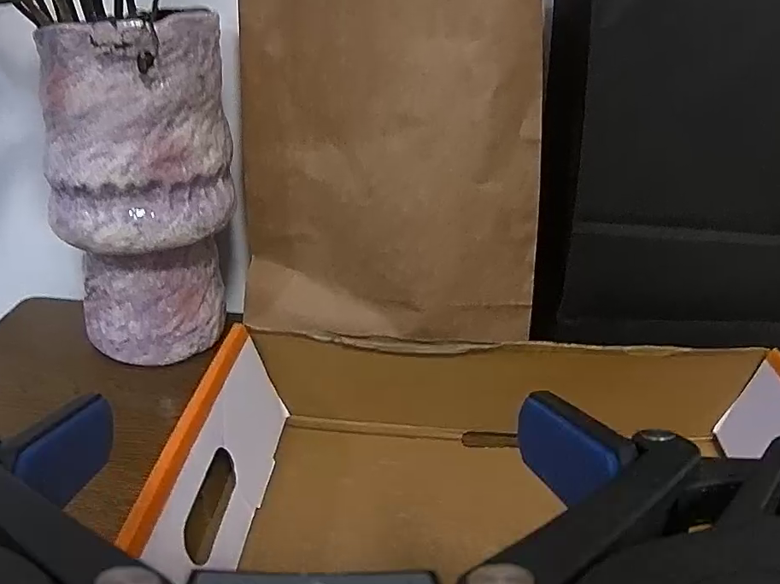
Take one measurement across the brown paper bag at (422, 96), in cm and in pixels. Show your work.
Physical size ~ 20.4 cm
Edges: (241, 92), (541, 100)
Size in pixels = sqrt((541 - 241)**2 + (100 - 92)**2) = 300 px
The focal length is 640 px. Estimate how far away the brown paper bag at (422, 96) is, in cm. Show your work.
Distance = focal length * physical size / size in pixels = 640 * 20.4 / 300 = 43.5 cm
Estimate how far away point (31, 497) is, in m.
0.074
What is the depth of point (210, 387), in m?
0.300
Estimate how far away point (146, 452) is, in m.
0.356
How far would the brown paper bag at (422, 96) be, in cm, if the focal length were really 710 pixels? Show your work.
Distance = focal length * physical size / size in pixels = 710 * 20.4 / 300 = 48.3 cm
